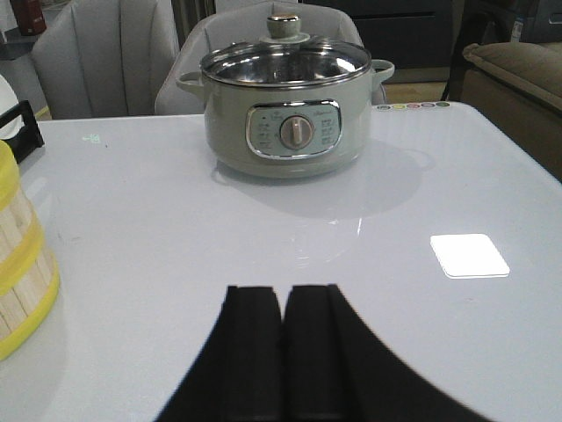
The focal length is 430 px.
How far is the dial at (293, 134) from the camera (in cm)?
51.9
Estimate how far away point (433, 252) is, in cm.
45.9
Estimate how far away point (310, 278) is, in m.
0.432
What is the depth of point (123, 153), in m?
0.705
